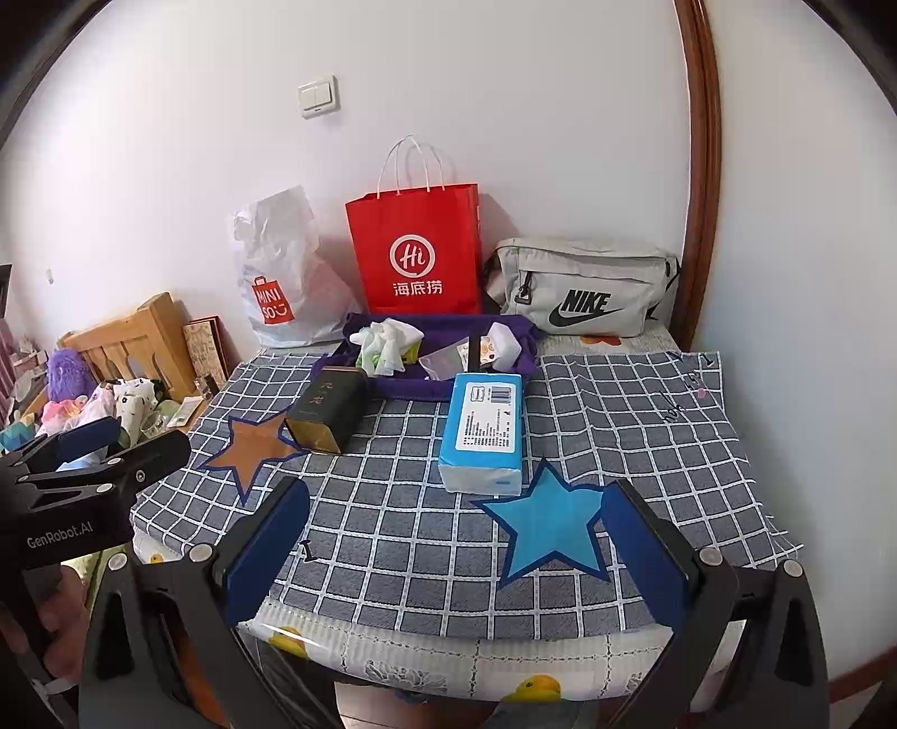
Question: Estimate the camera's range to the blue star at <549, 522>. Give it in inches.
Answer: ~13.5 inches.

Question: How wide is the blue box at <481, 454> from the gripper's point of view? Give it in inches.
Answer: ~3.5 inches.

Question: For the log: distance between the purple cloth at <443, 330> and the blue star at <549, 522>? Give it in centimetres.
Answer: ~42.9 centimetres.

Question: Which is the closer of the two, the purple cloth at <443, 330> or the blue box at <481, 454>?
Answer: The blue box.

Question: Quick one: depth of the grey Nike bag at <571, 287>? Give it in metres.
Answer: ~0.588 metres.

